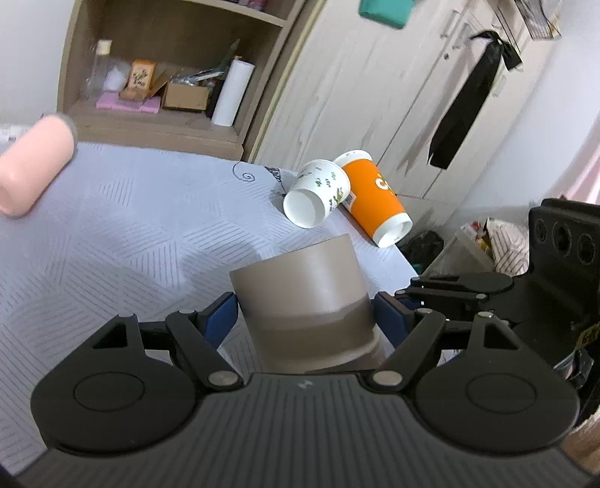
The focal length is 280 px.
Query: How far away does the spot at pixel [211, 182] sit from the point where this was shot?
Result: The depth is 12.7 in.
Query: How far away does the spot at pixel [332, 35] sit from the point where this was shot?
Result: The depth is 19.2 in.
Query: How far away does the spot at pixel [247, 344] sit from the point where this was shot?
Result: The depth is 7.5 in.
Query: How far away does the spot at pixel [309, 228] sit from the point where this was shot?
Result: The depth is 13.4 in.
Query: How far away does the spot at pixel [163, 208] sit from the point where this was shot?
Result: The depth is 10.0 in.
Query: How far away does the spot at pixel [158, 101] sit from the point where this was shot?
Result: The depth is 23.7 in.
